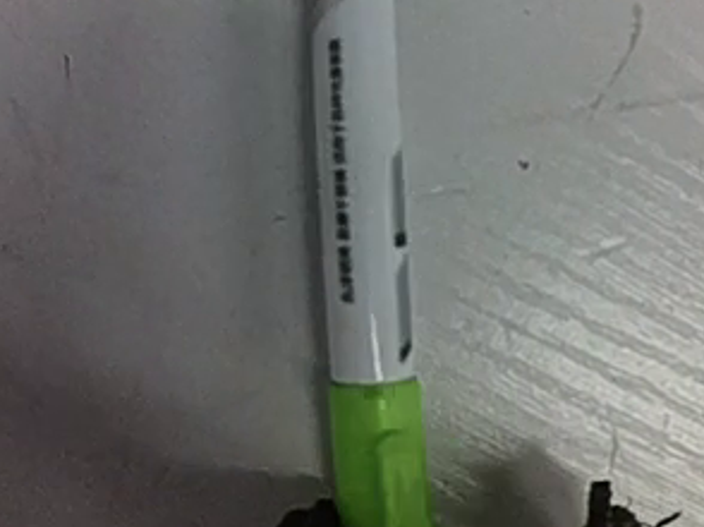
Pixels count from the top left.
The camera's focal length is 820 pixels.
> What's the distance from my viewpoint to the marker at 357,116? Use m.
approx. 0.103 m
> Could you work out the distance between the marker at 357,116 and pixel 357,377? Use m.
approx. 0.033 m
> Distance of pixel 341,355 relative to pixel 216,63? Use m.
approx. 0.042 m
